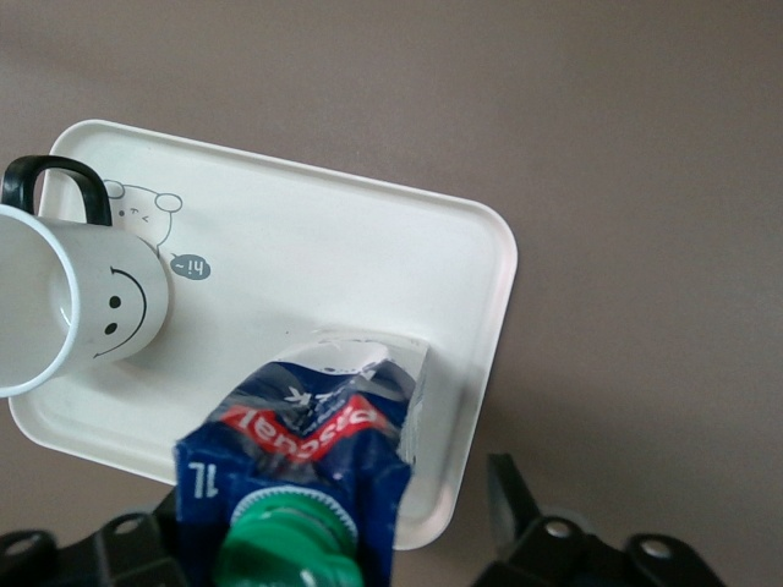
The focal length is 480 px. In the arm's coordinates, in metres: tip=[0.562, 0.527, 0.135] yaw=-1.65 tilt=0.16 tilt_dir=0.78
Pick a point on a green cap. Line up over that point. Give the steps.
Green cap: at (291, 537)
Where the gripper would land: (363, 467)
Offset right in the picture ≈ -0.004 m
Offset up in the picture ≈ 0.010 m (as if seen from straight overhead; perspective puts the point's pixel below the landing spot)
Picture right, in the arm's axes = (cos(yaw), sin(yaw)) = (cos(-1.65), sin(-1.65)) = (-0.079, -0.997)
Picture up, in the arm's axes = (-sin(yaw), cos(yaw)) = (0.997, -0.079)
Move = offset right × picture right + offset up × picture up = -0.004 × (-0.079, -0.997) + 0.010 × (0.997, -0.079) = (0.010, 0.003) m
Target = tip + move = (0.562, 0.527) + (0.010, 0.003) = (0.572, 0.530) m
Distance to move = √(0.010² + 0.003²) = 0.010 m
Lined up already (within 0.02 m)? 0.010 < 0.02, so yes
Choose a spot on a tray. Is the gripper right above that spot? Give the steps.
Tray: at (278, 251)
Where the gripper would land: (363, 467)
Offset right in the picture ≈ -0.077 m
Offset up in the picture ≈ 0.087 m
Picture right, in the arm's axes = (cos(yaw), sin(yaw)) = (cos(-1.65), sin(-1.65)) = (-0.079, -0.997)
Picture up, in the arm's axes = (-sin(yaw), cos(yaw)) = (0.997, -0.079)
Move = offset right × picture right + offset up × picture up = -0.077 × (-0.079, -0.997) + 0.087 × (0.997, -0.079) = (0.093, 0.070) m
Target = tip + move = (0.562, 0.527) + (0.093, 0.070) = (0.655, 0.597) m
Distance to move = √(0.093² + 0.070²) = 0.116 m
Lined up (within 0.02 m)? 0.116 ≥ 0.02, so no
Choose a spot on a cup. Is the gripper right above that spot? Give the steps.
Cup: at (82, 286)
Where the gripper would land: (363, 467)
Offset right in the picture ≈ -0.148 m
Offset up in the picture ≈ 0.066 m
Picture right, in the arm's axes = (cos(yaw), sin(yaw)) = (cos(-1.65), sin(-1.65)) = (-0.079, -0.997)
Picture up, in the arm's axes = (-sin(yaw), cos(yaw)) = (0.997, -0.079)
Move = offset right × picture right + offset up × picture up = -0.148 × (-0.079, -0.997) + 0.066 × (0.997, -0.079) = (0.077, 0.142) m
Target = tip + move = (0.562, 0.527) + (0.077, 0.142) = (0.639, 0.669) m
Distance to move = √(0.077² + 0.142²) = 0.162 m
Lined up (within 0.02 m)? 0.162 ≥ 0.02, so no
